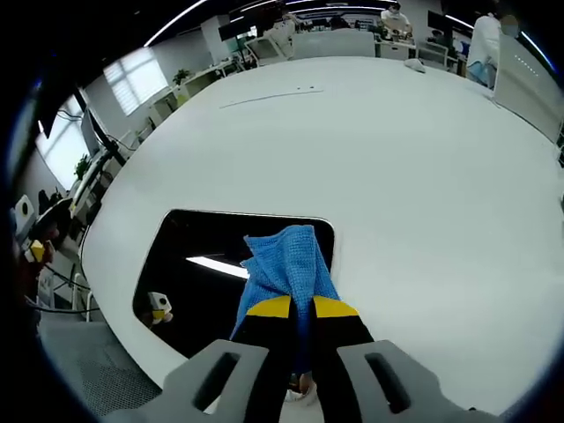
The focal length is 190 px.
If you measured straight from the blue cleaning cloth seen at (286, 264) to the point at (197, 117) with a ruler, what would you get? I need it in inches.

22.0 inches

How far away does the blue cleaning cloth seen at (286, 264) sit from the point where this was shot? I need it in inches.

4.3 inches

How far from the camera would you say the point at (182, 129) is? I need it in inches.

17.0 inches

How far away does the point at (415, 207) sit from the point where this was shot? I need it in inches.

6.1 inches

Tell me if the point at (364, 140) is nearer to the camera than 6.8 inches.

No

